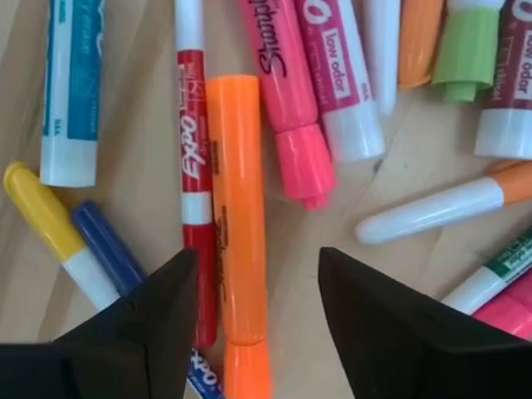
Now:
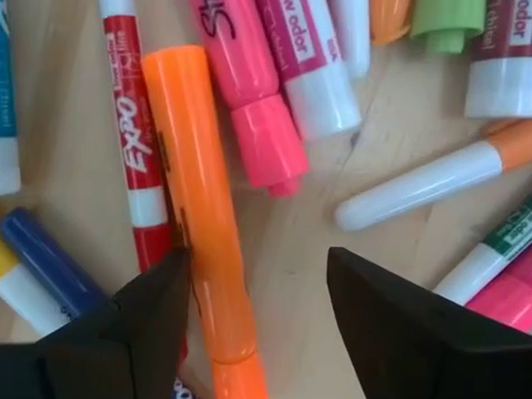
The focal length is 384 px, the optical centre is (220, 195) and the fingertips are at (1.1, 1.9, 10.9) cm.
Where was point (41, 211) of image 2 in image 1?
[107, 205]
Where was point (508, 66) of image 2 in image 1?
[513, 116]
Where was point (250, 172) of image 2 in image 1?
[287, 186]
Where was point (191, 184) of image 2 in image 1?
[233, 192]
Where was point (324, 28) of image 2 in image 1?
[360, 74]
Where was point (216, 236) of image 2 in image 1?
[248, 237]
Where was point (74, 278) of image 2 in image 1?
[128, 262]
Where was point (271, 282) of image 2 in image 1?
[294, 283]
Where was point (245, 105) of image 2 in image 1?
[289, 130]
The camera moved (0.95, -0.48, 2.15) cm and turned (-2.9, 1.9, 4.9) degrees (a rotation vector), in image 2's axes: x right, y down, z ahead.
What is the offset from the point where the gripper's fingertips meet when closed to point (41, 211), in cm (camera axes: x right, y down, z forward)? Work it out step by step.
Match in image 1: (107, 205)
Lens distortion: small
Without the rotation = (107, 205) rotated by (2.9, -1.9, -4.9) degrees = (94, 196)
Shift in x = 94 - 41 = 53 px
Pixels from centre = 94 - 220 = -126 px
Depth = (focal length * move right - pixels from centre * move ahead) / shift = (384 * 0.95 - (-126) * 2.15) / 53 = (364.8 - (-270.9)) / 53 = 635.7 / 53 = 12.0 cm
Right of the camera = (x - centre x) * depth / focal length = (41 - 220) * 12.0 / 384 = -5.6 cm
Down from the camera = (y - centre y) * depth / focal length = (211 - 195) * 12.0 / 384 = 0.5 cm
Offset = (right, down, depth) - fingertips = (-5.6, 0.5, 12.0) - (1.1, 1.9, 10.9) = (-6.7, -1.4, 1.1) cm
Would closing now pinch that exact spot? no
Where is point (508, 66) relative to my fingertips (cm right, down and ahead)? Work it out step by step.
Match in image 1: (513, 116)
Lens distortion: small
Without the rotation = (513, 116) rotated by (2.9, -1.9, -4.9) degrees = (489, 74)
Shift in x = 489 - 508 = -19 px
Pixels from centre = 489 - 220 = 269 px
Depth = (focal length * move right - pixels from centre * move ahead) / shift = (384 * 0.95 - 269 * 2.15) / (-19) = (364.8 - 578.35) / (-19) = -213.55 / (-19) = 11.2 cm
Right of the camera = (x - centre x) * depth / focal length = (508 - 220) * 11.2 / 384 = 8.4 cm
Down from the camera = (y - centre y) * depth / focal length = (66 - 195) * 11.2 / 384 = -3.8 cm
Offset = (right, down, depth) - fingertips = (8.4, -3.8, 11.2) - (1.1, 1.9, 10.9) = (7.3, -5.7, 0.3) cm
Would closing now pinch that exact spot? no
